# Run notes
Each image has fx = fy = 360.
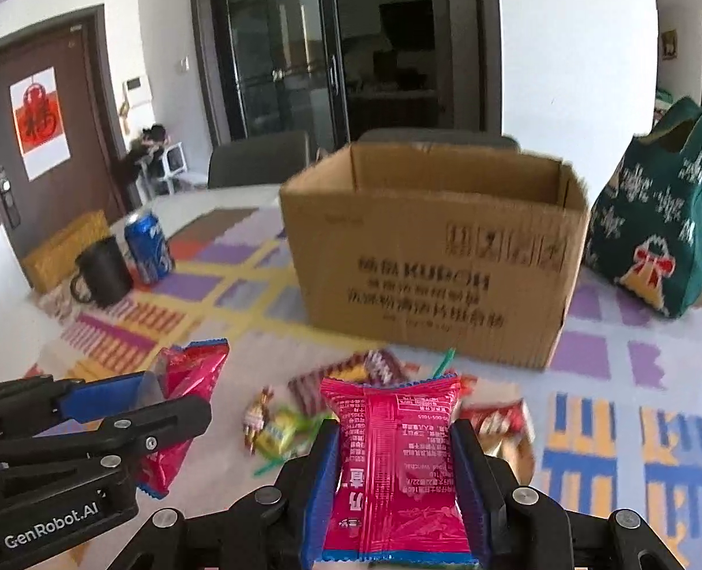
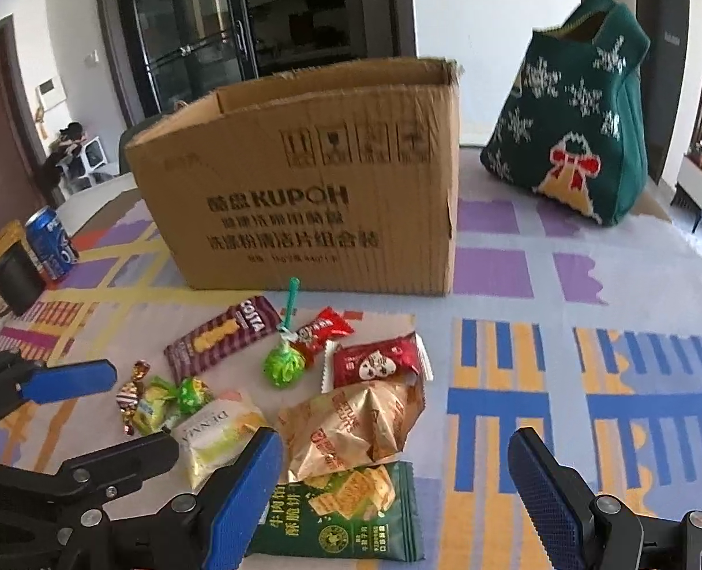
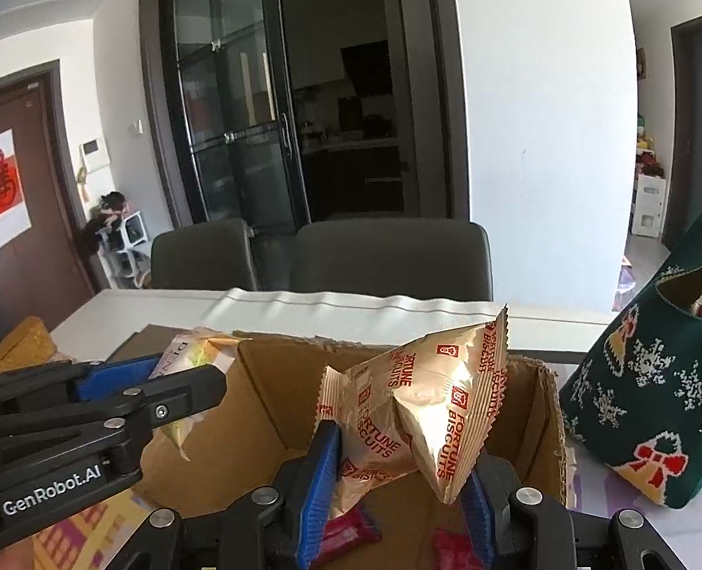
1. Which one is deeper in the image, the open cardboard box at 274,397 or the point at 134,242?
the point at 134,242
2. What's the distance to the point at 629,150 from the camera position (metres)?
0.858 m
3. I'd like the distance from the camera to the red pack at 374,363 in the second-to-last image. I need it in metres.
0.196 m
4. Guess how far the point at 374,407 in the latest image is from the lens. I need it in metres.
0.096 m
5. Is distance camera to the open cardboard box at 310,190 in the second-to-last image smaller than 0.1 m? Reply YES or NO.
NO
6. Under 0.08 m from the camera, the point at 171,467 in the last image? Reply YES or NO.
NO
